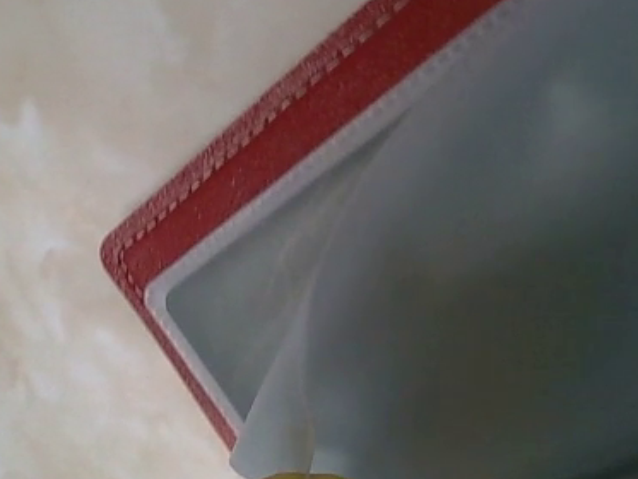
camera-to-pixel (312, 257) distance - 105 mm
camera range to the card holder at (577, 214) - 88 mm
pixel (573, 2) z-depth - 83 mm
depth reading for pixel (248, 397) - 116 mm
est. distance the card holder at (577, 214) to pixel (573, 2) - 26 mm
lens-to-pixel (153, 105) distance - 112 mm
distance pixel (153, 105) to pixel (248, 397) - 52 mm
